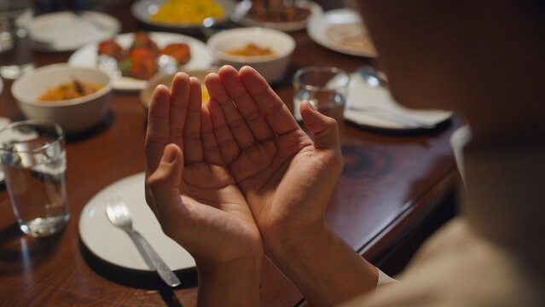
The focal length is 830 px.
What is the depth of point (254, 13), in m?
1.75
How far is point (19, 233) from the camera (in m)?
1.05
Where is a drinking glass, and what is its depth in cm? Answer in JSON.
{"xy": [321, 90], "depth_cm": 120.0}
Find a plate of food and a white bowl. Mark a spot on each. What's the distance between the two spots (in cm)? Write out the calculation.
Plate of food: at (143, 56), depth ~ 140.8 cm
White bowl: at (65, 108), depth ~ 120.0 cm
Offset across the image ~ 12.8 cm
Depth offset = 140.8 - 120.0 = 20.8 cm
Distance = sqrt(offset across the image**2 + depth offset**2) = sqrt(12.8**2 + 20.8**2) = 24.4 cm
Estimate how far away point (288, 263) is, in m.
1.00
